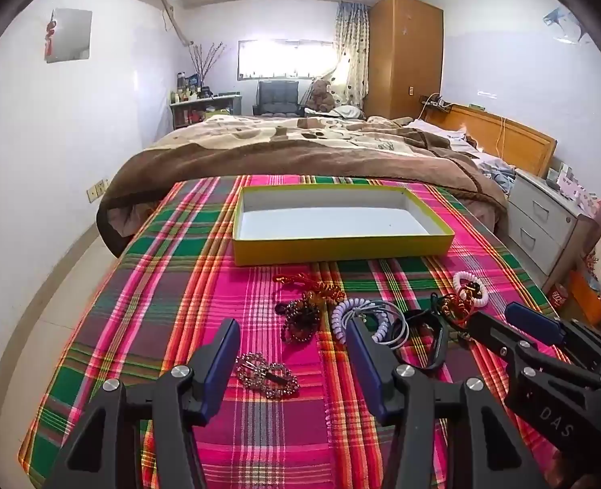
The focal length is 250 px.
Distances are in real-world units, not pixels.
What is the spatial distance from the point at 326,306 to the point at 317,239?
6.9 cm

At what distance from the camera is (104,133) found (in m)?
1.169

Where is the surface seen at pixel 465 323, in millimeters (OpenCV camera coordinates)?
(163, 75, 194)

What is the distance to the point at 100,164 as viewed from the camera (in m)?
1.195

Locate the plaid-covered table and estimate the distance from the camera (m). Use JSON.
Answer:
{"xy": [177, 300], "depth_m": 0.216}

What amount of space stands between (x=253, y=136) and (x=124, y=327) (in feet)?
3.285

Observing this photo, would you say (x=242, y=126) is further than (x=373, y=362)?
Yes

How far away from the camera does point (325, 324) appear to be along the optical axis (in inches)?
8.07

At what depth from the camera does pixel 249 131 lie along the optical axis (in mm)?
1037

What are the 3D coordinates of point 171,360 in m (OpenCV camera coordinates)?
(-0.103, 0.091, 0.162)

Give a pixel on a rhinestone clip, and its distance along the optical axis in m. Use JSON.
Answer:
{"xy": [267, 374], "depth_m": 0.162}

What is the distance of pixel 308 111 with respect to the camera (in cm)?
238.2

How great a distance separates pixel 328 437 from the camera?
0.407ft

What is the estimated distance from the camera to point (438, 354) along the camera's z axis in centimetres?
16.0

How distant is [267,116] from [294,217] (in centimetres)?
238.2

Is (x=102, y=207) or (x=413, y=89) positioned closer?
(x=102, y=207)

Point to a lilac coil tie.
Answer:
(357, 311)

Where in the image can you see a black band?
(430, 340)

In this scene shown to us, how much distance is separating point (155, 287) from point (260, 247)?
121 mm

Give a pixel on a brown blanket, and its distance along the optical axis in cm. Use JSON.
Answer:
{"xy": [298, 151], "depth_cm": 87.1}

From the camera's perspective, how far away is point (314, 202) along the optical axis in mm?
387

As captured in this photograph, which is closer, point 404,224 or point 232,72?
point 404,224

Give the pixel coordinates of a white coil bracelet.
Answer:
(470, 287)
